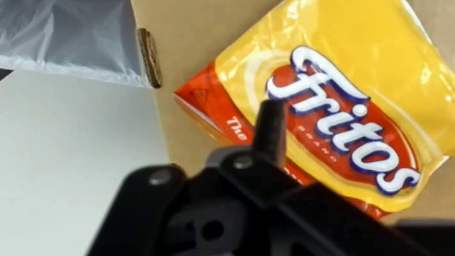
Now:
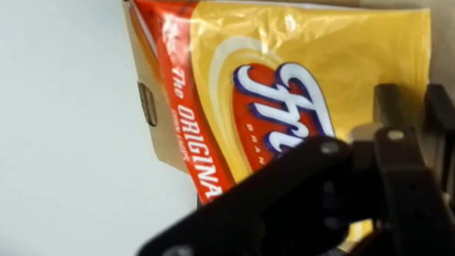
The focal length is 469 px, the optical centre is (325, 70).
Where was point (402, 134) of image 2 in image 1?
on the gripper
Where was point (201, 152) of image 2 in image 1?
hidden
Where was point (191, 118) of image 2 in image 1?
hidden
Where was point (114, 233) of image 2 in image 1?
out of view
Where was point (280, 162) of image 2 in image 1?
on the gripper
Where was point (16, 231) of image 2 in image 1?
out of view
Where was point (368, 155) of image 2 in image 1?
on the gripper
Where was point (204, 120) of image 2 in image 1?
hidden
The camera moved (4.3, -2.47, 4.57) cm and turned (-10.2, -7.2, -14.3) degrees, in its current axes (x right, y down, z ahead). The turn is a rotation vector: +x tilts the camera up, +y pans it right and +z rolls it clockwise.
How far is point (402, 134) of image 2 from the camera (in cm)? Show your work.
Same point in image 1: it moves with the camera, so can't triangulate
Depth by eye ≈ 12.8 cm
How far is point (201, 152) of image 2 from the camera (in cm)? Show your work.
Same point in image 1: hidden, so can't triangulate
Depth by eye ≈ 22.0 cm
